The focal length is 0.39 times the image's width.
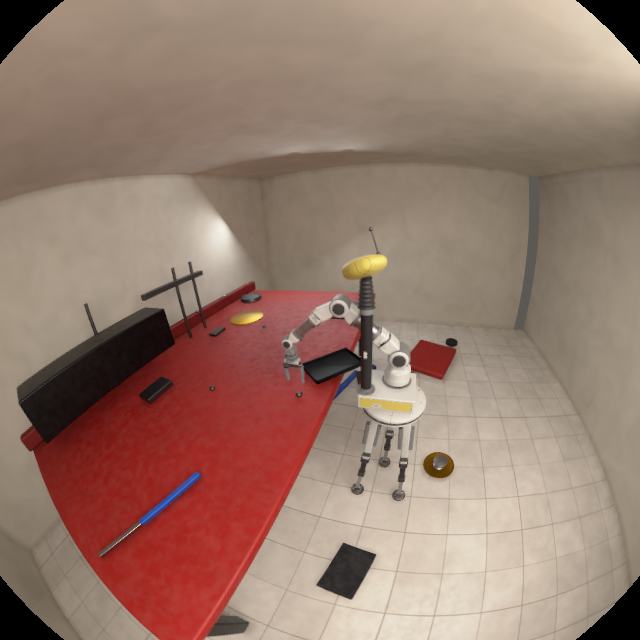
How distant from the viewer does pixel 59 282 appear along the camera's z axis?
118.5 cm

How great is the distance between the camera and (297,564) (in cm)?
100.2

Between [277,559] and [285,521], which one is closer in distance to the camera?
[277,559]

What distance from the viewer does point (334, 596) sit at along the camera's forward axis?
2.559 feet

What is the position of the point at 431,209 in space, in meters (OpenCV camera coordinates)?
(1.643, -1.628, 3.135)

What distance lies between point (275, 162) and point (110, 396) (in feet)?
10.19

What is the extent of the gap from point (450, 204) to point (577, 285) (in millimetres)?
2115

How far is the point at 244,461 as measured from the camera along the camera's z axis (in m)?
0.95

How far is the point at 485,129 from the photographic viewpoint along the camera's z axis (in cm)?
126.0

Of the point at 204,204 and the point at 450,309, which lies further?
the point at 450,309

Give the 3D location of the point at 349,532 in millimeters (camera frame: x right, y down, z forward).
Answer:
(196, 1413, 1206)

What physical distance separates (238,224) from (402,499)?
12.786ft

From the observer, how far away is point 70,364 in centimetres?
92.4

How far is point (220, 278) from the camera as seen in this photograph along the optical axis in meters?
3.22

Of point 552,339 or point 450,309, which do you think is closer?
point 552,339

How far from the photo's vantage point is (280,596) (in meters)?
0.78

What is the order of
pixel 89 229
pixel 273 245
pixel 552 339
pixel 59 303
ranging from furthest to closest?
pixel 273 245 → pixel 552 339 → pixel 89 229 → pixel 59 303

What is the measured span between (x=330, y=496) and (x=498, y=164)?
13.664 feet

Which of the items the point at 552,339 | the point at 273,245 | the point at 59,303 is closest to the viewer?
the point at 59,303

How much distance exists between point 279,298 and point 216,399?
1.81 meters

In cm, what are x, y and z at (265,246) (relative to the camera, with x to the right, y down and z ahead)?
(-97.8, -131.9, 422.7)

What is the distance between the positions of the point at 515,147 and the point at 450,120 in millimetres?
954

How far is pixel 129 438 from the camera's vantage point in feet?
3.31
